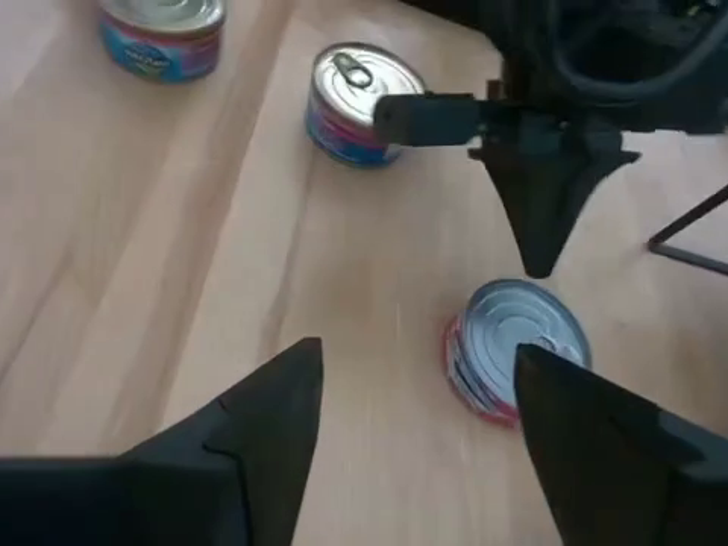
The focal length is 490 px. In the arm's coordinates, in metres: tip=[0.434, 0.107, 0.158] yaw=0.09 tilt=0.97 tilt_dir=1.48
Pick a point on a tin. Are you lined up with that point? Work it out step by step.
Tin: pixel (361, 73)
Spot straight below the gripper: (316, 490)
Error right in the image: about 0.004 m
Error up in the image: about 0.261 m
Image right, in the arm's axes = (cos(yaw), sin(yaw)) = (cos(0.09), sin(0.09)) = (0.996, 0.090)
Image up, in the arm's axes = (-sin(yaw), cos(yaw)) = (-0.090, 0.996)
Move = error right * image right + error up * image up = 0.004 * (0.996, 0.090) + 0.261 * (-0.090, 0.996) = (-0.020, 0.260) m
New position = tip + move = (0.434, 0.107) + (-0.020, 0.260) = (0.414, 0.367) m
Distance to move = sqrt((-0.020)^2 + 0.260^2) = 0.261 m
Lined up (within 0.02 m)? 0.261 >= 0.02, so no
